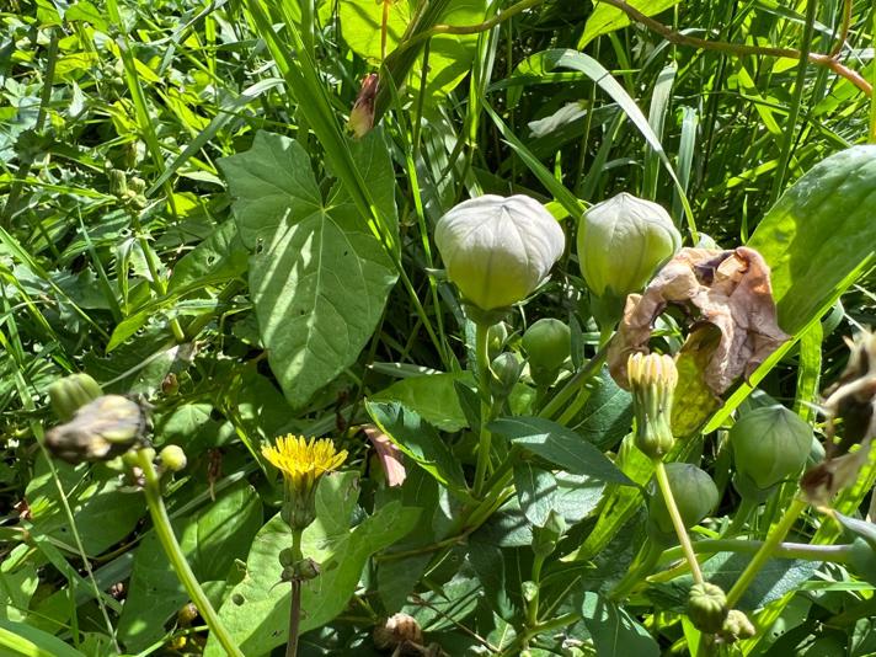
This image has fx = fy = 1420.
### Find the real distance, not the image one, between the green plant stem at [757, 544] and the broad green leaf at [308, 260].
220 mm

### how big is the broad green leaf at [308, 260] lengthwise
96 mm

